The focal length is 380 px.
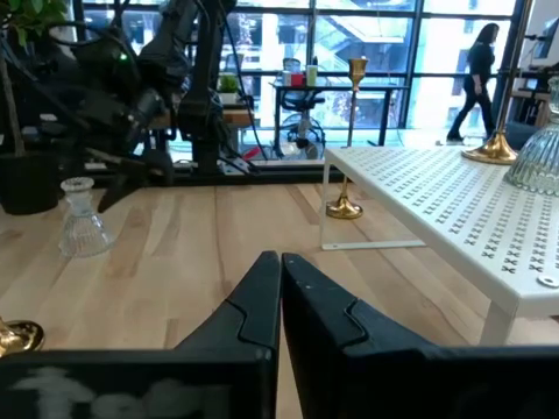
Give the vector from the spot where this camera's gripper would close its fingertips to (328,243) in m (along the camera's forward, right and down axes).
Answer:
(0.421, 0.065, 0.029)

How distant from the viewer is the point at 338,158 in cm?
42.4

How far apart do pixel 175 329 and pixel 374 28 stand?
3592mm

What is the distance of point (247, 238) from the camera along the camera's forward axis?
0.535m

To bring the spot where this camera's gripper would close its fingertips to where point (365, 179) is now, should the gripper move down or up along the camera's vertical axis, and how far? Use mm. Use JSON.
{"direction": "up", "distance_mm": 46}

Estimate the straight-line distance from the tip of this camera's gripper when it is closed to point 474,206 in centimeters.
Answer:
23.7

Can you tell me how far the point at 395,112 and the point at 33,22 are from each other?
3.524 metres

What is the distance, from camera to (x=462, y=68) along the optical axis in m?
3.632

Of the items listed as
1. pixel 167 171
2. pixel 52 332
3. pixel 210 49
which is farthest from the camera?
pixel 210 49

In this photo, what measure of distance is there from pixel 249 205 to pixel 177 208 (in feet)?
0.404

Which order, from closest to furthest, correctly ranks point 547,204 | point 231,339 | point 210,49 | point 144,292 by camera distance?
1. point 231,339
2. point 547,204
3. point 144,292
4. point 210,49

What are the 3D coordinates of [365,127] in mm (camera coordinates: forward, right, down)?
(3512, 777, -753)

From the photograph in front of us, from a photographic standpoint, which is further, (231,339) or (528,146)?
(528,146)

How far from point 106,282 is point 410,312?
1.091 ft

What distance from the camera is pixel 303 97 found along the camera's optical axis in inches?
127.63

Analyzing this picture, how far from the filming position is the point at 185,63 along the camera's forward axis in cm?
57.9

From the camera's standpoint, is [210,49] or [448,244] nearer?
[448,244]

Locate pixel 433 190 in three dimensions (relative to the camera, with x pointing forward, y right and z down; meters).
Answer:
(0.328, 0.130, -0.016)

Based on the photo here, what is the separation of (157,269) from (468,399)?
0.444 metres

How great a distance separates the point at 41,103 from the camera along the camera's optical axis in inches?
25.22

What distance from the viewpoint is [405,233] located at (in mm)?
569

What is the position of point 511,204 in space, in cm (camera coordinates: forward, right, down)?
(30.2, 17.9, -0.4)

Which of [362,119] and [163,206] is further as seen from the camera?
[362,119]

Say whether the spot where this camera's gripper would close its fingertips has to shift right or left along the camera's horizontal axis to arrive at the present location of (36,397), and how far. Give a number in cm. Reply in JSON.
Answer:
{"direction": "left", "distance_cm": 2.4}

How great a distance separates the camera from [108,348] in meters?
0.320

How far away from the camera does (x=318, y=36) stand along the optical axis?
3.314 meters

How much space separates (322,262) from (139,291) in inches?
8.79
